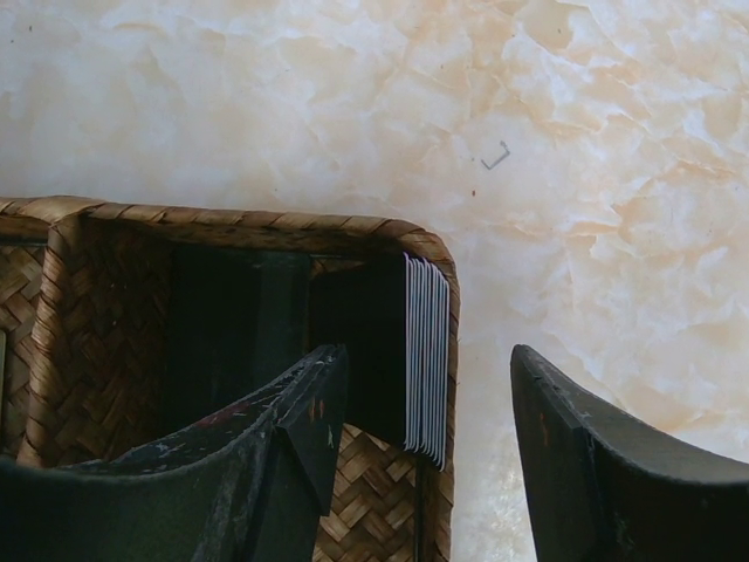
What left-right shift would put the TCP in line with the woven divider @ (x=91, y=348)?
(A) 3.9 inches to the left (B) 3.9 inches to the right
A
How far does the camera sit from the woven divider @ (x=91, y=348)?
(A) 2.7 inches (B) 12.6 inches (C) 5.9 inches
C
